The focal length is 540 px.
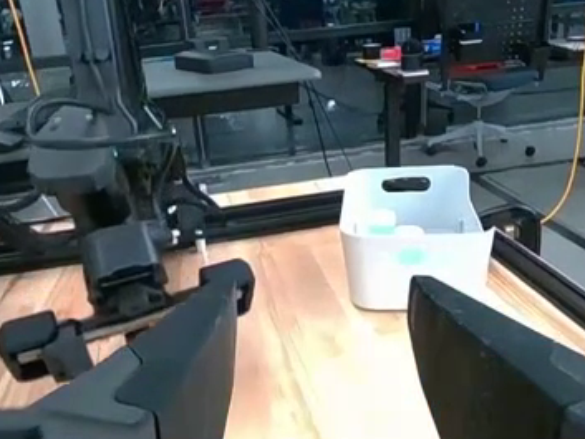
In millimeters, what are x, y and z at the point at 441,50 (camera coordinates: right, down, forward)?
(634, -719, 2279)

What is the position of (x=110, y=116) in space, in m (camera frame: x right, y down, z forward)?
(-0.135, -0.076, 0.393)

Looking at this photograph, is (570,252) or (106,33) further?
(570,252)

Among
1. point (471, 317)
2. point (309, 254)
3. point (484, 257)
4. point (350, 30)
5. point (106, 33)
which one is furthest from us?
point (350, 30)

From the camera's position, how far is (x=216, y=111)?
103.6cm

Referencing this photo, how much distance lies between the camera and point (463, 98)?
11.549 ft

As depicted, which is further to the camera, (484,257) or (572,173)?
(572,173)

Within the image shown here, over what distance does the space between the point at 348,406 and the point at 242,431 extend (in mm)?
80

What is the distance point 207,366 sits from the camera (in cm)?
7.9

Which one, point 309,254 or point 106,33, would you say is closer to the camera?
point 106,33

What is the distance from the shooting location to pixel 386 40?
351.7cm

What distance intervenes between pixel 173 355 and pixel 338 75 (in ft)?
11.986

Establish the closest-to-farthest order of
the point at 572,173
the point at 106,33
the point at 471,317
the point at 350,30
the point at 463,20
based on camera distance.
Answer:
the point at 471,317, the point at 106,33, the point at 463,20, the point at 572,173, the point at 350,30

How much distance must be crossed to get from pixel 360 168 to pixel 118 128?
10.260 feet

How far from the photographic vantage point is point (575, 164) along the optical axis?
3.275 m

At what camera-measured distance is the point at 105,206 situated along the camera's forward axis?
38.4cm

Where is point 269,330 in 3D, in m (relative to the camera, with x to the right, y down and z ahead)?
(-0.021, 0.102, 0.499)

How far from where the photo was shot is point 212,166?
3.690m

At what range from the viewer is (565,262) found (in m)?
2.272

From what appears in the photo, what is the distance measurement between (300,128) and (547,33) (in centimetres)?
177.5

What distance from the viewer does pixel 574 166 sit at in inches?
126.60

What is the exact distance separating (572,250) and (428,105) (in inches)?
60.64

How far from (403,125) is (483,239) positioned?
10.664ft
